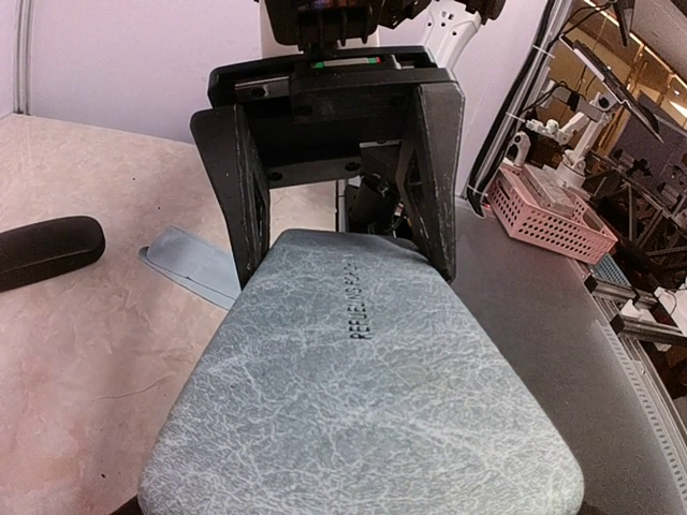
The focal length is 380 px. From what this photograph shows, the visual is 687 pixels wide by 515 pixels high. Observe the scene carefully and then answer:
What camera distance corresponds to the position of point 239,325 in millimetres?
85

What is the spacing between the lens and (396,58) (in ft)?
0.477

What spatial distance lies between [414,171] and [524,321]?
0.422 m

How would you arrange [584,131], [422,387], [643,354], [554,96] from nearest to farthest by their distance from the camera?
[422,387] → [643,354] → [554,96] → [584,131]

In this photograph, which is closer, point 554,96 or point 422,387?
point 422,387

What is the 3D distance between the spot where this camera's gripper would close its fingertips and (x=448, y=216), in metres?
0.086

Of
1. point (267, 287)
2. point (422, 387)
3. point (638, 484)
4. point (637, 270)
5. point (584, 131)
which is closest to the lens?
point (422, 387)

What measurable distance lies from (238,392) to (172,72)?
71.5 centimetres

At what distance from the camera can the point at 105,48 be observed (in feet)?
1.812

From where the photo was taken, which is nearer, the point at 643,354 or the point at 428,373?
the point at 428,373

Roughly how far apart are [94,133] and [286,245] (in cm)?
62.9

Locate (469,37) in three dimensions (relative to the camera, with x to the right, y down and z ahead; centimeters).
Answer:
(15.5, -27.5, 40.0)

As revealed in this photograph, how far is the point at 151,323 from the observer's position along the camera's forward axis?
0.315m

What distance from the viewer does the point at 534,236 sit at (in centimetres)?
68.9

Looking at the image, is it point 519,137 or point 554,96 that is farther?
point 519,137

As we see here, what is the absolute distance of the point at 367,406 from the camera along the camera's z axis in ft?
0.207

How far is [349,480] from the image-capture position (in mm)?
48

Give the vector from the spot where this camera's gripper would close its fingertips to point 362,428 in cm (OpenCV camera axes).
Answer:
(0.2, -2.3, -3.7)

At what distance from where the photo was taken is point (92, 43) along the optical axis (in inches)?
21.30

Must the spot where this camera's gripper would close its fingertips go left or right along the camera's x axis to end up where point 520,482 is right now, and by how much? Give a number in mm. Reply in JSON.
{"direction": "right", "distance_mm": 26}

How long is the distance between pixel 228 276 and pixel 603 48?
501.3cm

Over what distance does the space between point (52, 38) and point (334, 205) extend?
69.1 centimetres

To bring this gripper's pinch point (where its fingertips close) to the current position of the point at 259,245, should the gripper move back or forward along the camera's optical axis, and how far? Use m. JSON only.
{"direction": "forward", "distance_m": 0.046}

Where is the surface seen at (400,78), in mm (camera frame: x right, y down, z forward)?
(22, -70, 137)

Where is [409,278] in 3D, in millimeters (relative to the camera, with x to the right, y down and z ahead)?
(21, 7, 124)

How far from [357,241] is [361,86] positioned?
6.2cm

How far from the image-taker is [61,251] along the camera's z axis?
0.302 metres
